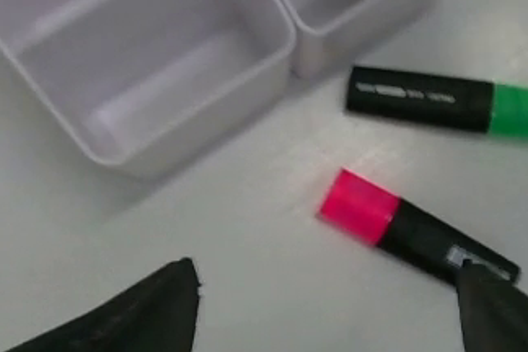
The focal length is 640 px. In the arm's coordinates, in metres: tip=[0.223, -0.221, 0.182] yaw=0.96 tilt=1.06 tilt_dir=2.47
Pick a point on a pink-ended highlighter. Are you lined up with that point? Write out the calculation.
Pink-ended highlighter: pixel (365, 211)
Where the gripper would land if it went straight down: (301, 297)
Gap right in the image ≈ 0.029 m
Gap up in the image ≈ 0.040 m
Image right, in the arm's axes = (cos(yaw), sin(yaw)) = (cos(0.96), sin(0.96)) = (0.574, 0.819)
Image up, in the arm's axes = (-sin(yaw), cos(yaw)) = (-0.819, 0.574)
Move = gap right × image right + gap up × image up = 0.029 × (0.574, 0.819) + 0.040 × (-0.819, 0.574) = (-0.016, 0.047) m
Target = tip + move = (0.223, -0.221) + (-0.016, 0.047) = (0.207, -0.174) m
Length of the move = √((-0.016)² + 0.047²) = 0.050 m
Lined up (within 0.02 m)? 0.050 ≥ 0.02, so no
